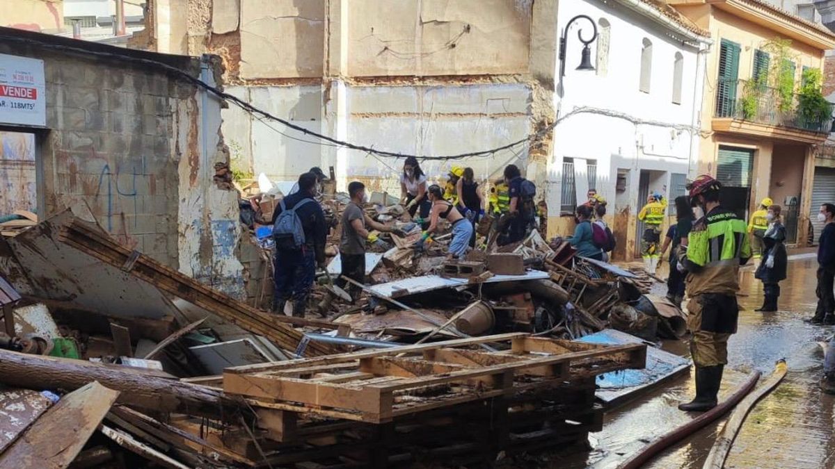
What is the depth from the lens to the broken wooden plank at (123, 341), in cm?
565.6
